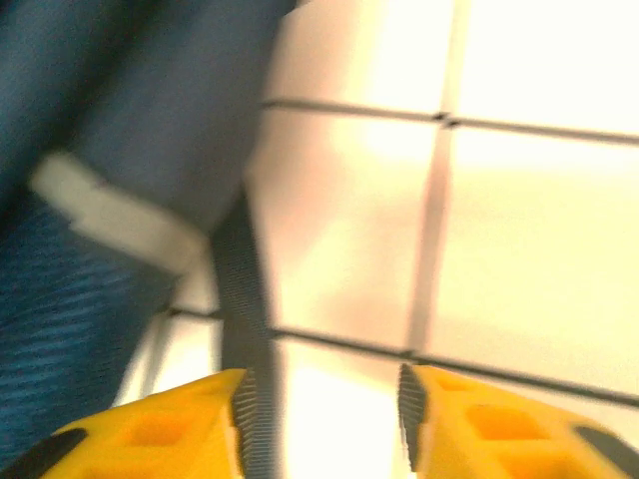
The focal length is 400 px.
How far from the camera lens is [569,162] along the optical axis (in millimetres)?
158

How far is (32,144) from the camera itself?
0.088 meters

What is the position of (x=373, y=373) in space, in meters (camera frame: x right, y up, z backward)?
(0.020, -0.048, -0.147)

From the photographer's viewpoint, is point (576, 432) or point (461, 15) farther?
point (461, 15)

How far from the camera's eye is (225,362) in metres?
0.155

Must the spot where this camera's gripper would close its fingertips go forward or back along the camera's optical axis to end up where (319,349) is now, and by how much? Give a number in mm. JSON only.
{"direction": "forward", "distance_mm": 58}

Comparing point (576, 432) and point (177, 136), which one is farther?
point (177, 136)

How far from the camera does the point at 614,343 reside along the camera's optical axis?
139mm

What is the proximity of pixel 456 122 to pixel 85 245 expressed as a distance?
0.146 metres

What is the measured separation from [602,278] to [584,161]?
0.157 ft

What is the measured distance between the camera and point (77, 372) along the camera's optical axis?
92 millimetres

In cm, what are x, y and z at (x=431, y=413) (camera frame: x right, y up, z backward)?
(2.0, -3.0, -6.9)

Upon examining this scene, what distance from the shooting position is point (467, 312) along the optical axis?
0.486 ft

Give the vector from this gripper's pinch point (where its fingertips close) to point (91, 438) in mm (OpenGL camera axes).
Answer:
(-38, 4, 32)

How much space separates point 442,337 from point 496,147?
0.082 meters

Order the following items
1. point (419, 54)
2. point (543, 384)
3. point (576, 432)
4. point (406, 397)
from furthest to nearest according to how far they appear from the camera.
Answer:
point (419, 54)
point (543, 384)
point (406, 397)
point (576, 432)

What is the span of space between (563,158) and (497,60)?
0.053 m

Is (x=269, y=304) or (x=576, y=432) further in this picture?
(x=269, y=304)

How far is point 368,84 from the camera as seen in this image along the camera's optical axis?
17.7 centimetres

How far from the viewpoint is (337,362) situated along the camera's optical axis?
0.149m

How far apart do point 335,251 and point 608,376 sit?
0.107 metres

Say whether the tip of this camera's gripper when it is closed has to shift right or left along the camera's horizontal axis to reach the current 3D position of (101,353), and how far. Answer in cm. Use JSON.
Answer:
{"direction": "left", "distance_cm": 5.5}

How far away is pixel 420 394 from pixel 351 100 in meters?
0.136

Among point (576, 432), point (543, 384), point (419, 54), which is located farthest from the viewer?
point (419, 54)

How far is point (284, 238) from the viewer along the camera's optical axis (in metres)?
0.165

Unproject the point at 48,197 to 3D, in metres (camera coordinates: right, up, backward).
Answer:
(-0.064, 0.011, -0.092)

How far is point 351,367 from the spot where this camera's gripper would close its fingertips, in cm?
5.8
